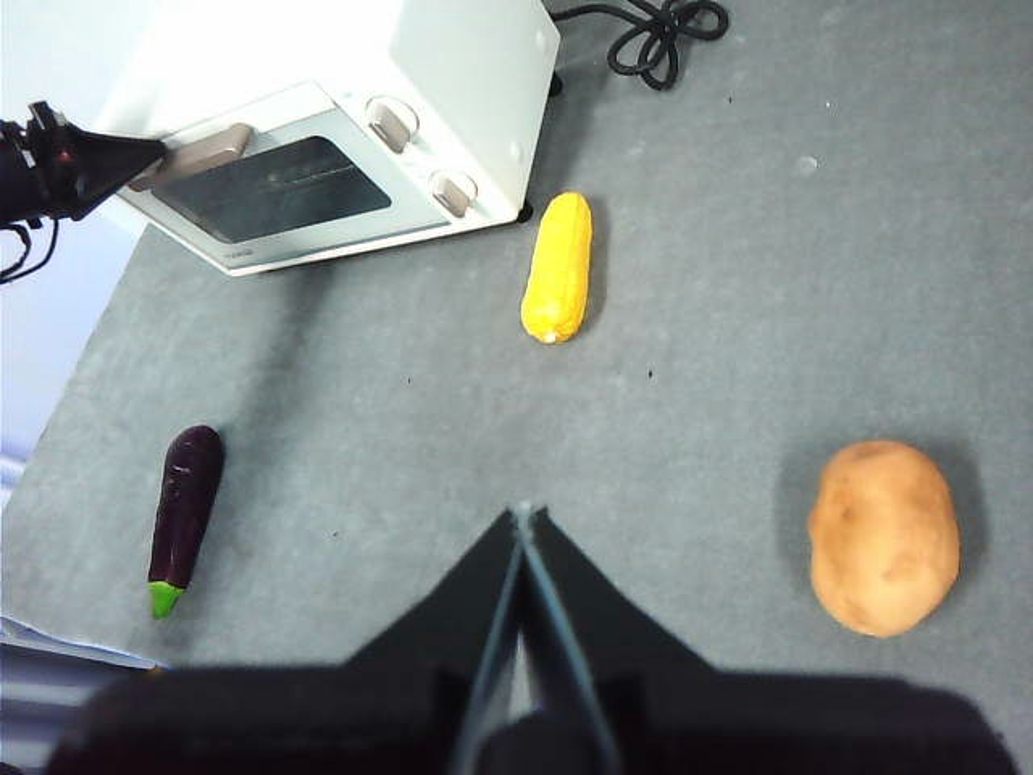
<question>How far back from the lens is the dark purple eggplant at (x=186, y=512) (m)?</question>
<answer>It's 0.632 meters away.</answer>
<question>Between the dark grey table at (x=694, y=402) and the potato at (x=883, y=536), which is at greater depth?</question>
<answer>The dark grey table, I'd say.</answer>
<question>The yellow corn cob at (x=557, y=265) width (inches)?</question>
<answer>Roughly 1.7 inches.</answer>
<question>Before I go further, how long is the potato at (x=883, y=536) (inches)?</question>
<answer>About 3.6 inches, I think.</answer>
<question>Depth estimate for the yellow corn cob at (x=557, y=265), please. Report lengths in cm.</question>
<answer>Around 52.6 centimeters.</answer>
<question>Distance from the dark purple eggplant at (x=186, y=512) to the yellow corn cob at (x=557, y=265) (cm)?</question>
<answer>~38.8 centimeters</answer>
